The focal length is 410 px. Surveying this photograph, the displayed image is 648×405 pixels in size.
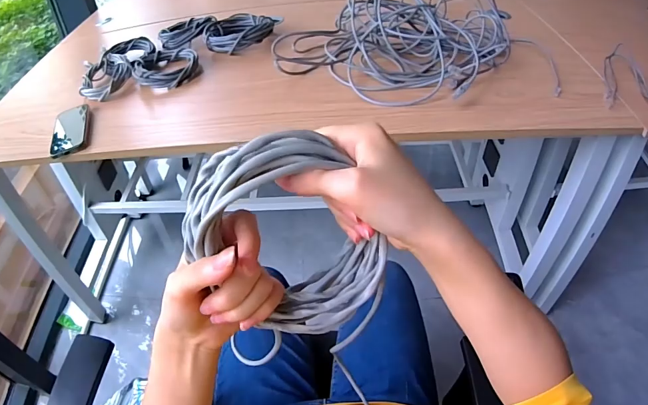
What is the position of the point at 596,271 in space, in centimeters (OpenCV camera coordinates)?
(90.7, 23.6, 112.4)

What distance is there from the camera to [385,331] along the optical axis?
1.927 feet

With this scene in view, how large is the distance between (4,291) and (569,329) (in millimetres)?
1905

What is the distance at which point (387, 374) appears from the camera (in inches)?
21.35

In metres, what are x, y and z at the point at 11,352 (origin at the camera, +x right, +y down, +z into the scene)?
(-0.850, 0.447, 0.850)

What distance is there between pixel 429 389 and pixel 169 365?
41.7 centimetres

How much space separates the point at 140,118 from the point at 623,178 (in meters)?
0.990

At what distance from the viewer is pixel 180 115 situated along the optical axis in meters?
0.654

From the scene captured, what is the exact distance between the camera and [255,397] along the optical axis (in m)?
0.528

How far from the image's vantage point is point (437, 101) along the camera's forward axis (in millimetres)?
625

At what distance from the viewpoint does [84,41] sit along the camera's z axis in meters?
1.024

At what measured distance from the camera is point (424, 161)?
2.118 meters

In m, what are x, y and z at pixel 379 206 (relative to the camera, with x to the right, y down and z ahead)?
(0.031, 0.002, 0.229)

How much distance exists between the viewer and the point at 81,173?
1.080 metres

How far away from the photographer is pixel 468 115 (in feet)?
2.018
